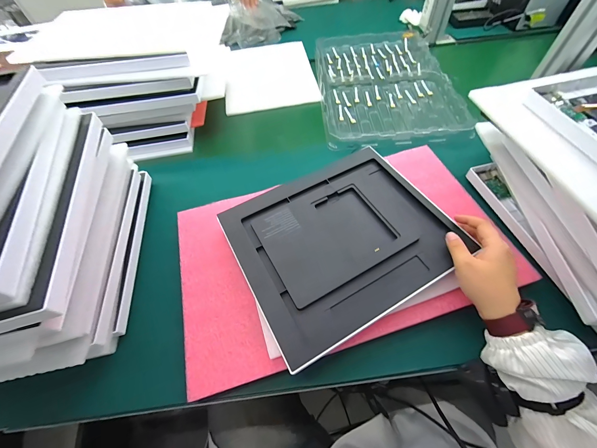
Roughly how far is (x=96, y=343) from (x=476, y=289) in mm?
471

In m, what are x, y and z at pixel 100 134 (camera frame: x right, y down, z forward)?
(-0.293, -0.133, 0.389)

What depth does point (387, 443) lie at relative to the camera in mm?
437

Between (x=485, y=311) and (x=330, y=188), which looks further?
(x=330, y=188)

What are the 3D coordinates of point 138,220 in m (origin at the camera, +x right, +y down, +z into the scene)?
(-0.283, -0.007, 0.465)

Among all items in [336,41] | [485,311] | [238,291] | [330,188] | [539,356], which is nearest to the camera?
[539,356]

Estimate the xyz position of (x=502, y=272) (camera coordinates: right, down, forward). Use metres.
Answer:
(0.234, 0.056, 0.300)

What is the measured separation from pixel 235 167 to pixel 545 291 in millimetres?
668

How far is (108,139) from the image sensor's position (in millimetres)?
409

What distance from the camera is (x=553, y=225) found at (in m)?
0.359

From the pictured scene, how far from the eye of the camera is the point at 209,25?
1.969 ft

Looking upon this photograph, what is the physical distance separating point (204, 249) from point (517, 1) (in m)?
1.079

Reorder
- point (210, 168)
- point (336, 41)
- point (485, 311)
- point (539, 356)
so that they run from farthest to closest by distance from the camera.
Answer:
1. point (336, 41)
2. point (210, 168)
3. point (485, 311)
4. point (539, 356)

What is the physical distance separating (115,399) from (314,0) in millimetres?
1378

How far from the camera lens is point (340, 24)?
953 millimetres

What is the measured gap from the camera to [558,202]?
0.363 meters

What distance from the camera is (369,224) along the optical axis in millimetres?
395

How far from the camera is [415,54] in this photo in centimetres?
74.1

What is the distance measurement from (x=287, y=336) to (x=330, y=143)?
15.87 inches

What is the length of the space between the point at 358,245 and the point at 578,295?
26.8 cm

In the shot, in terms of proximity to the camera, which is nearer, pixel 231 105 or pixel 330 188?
pixel 330 188

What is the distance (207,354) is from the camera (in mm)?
341

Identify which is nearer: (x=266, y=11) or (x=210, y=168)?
(x=210, y=168)
